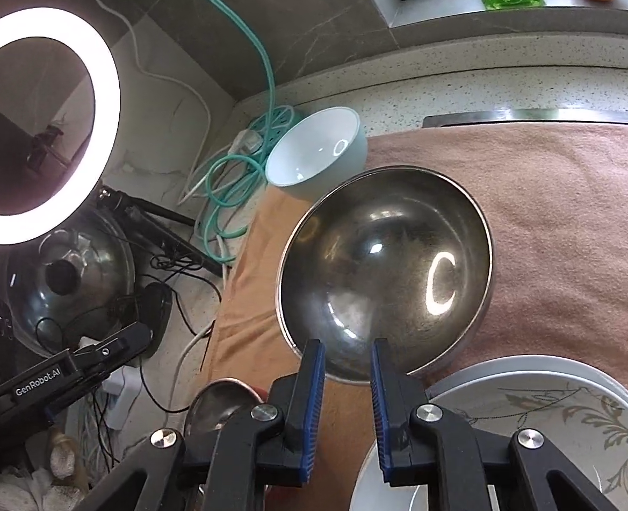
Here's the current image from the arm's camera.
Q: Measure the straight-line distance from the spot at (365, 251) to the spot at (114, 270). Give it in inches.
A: 21 in
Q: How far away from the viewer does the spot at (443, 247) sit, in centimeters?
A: 20 cm
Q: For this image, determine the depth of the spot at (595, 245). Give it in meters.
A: 0.17 m
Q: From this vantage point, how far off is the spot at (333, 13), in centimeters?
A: 37 cm
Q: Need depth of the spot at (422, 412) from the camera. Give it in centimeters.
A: 7 cm
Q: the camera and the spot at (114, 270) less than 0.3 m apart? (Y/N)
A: N
